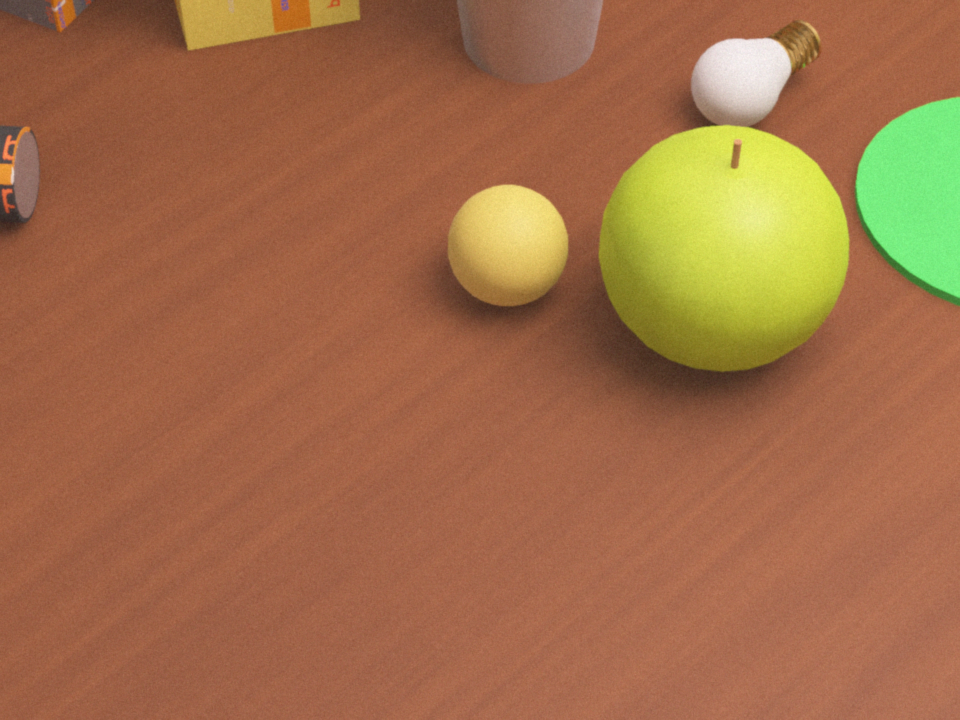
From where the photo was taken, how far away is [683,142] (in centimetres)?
58.9

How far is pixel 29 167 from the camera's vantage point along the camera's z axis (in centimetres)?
65.6

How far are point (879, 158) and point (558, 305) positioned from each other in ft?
0.437

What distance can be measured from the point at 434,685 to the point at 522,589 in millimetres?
41

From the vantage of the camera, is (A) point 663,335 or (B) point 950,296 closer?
(A) point 663,335

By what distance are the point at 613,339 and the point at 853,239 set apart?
0.096 meters

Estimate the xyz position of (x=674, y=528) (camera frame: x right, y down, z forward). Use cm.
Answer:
(5.9, 5.1, 57.9)

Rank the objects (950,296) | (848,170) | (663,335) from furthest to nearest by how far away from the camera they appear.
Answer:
(848,170) > (950,296) > (663,335)

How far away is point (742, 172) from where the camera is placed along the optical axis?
0.575m

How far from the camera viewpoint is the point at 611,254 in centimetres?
59.0

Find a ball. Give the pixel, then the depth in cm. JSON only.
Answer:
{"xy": [507, 245], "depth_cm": 60.7}

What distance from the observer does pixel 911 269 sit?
64.2 cm

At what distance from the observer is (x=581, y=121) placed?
0.695 meters

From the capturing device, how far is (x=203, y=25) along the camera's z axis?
2.336 feet

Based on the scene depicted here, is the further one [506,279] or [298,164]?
[298,164]

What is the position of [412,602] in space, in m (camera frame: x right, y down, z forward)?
(-0.020, 0.072, 0.562)

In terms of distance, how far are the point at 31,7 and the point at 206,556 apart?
260 millimetres

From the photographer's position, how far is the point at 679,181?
0.576m
